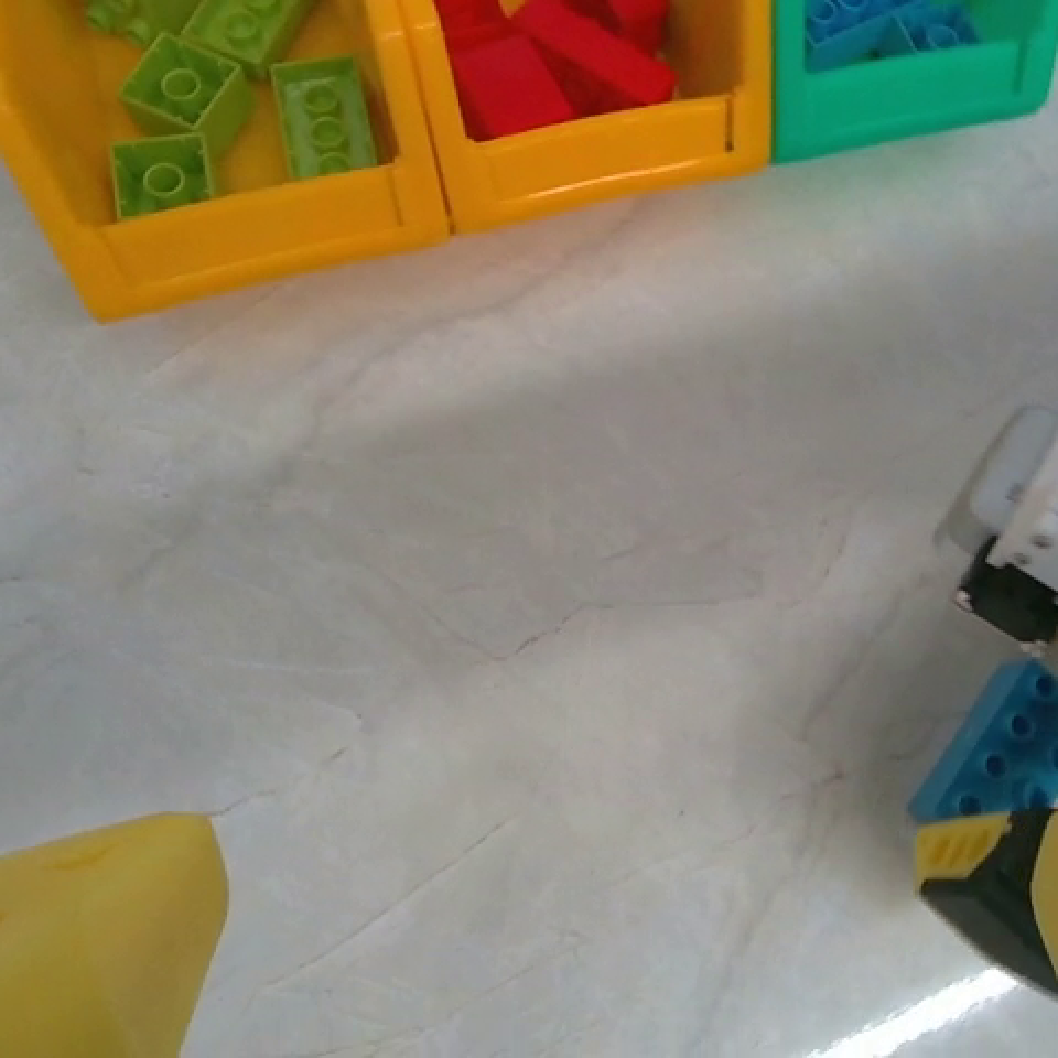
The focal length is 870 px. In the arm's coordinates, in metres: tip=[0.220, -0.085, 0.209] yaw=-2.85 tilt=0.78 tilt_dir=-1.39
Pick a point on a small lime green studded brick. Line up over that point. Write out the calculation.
Small lime green studded brick: pixel (166, 170)
Spot straight below the gripper: (557, 829)
Gap right in the image: about -0.141 m
Gap up in the image: about 0.217 m
Image right, in the arm's axes = (cos(yaw), sin(yaw)) = (cos(-2.85), sin(-2.85)) = (-0.958, -0.287)
Image up, in the arm's axes = (-sin(yaw), cos(yaw)) = (0.287, -0.958)
Move = gap right * image right + gap up * image up = -0.141 * (-0.958, -0.287) + 0.217 * (0.287, -0.958) = (0.197, -0.167) m
Goal = tip + move = (0.220, -0.085) + (0.197, -0.167) = (0.417, -0.252) m
Length of the move = sqrt(0.197^2 + (-0.167)^2) = 0.258 m
Lined up already (within 0.02 m)? 0.258 >= 0.02, so no
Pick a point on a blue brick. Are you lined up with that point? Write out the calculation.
Blue brick: pixel (1028, 728)
Spot straight below the gripper: (557, 829)
Gap right in the image: about 0.151 m
Gap up in the image: about 0.030 m
Image right, in the arm's axes = (cos(yaw), sin(yaw)) = (cos(-2.85), sin(-2.85)) = (-0.958, -0.287)
Image up, in the arm's axes = (-sin(yaw), cos(yaw)) = (0.287, -0.958)
Move = gap right * image right + gap up * image up = 0.151 * (-0.958, -0.287) + 0.030 * (0.287, -0.958) = (-0.136, -0.072) m
Goal = tip + move = (0.220, -0.085) + (-0.136, -0.072) = (0.084, -0.157) m
Length of the move = sqrt((-0.136)^2 + (-0.072)^2) = 0.154 m
Lined up (within 0.02 m)? 0.154 >= 0.02, so no
